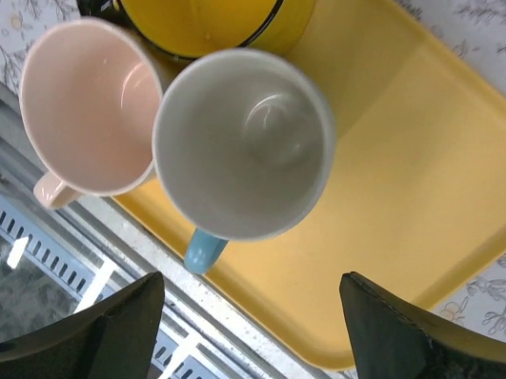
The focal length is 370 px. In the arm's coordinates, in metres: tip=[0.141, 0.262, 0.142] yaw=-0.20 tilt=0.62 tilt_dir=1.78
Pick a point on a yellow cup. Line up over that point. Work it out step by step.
Yellow cup: pixel (188, 29)
Going straight down, the gripper lands at: (304, 204)
Offset right in the picture ≈ -0.073 m
Offset up in the picture ≈ 0.114 m
Picture right, in the arm's axes = (cos(yaw), sin(yaw)) = (cos(-0.20), sin(-0.20)) = (0.980, -0.199)
Picture up, in the arm's axes = (-sin(yaw), cos(yaw)) = (0.199, 0.980)
Move = offset right * picture right + offset up * picture up = -0.073 * (0.980, -0.199) + 0.114 * (0.199, 0.980) = (-0.049, 0.126) m
Target = tip + move = (0.141, 0.262) + (-0.049, 0.126) = (0.092, 0.388) m
Distance to move = sqrt((-0.049)^2 + 0.126^2) = 0.135 m
Lined up to begin with (within 0.02 m)? 0.135 >= 0.02, so no
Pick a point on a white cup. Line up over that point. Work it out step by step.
White cup: pixel (245, 126)
Going straight down, the gripper lands at: (304, 204)
Offset right in the picture ≈ -0.038 m
Offset up in the picture ≈ 0.055 m
Picture right, in the arm's axes = (cos(yaw), sin(yaw)) = (cos(-0.20), sin(-0.20)) = (0.980, -0.199)
Picture up, in the arm's axes = (-sin(yaw), cos(yaw)) = (0.199, 0.980)
Move = offset right * picture right + offset up * picture up = -0.038 * (0.980, -0.199) + 0.055 * (0.199, 0.980) = (-0.026, 0.061) m
Target = tip + move = (0.141, 0.262) + (-0.026, 0.061) = (0.115, 0.323) m
Distance to move = sqrt((-0.026)^2 + 0.061^2) = 0.066 m
Lined up to begin with (within 0.02 m)? 0.066 >= 0.02, so no
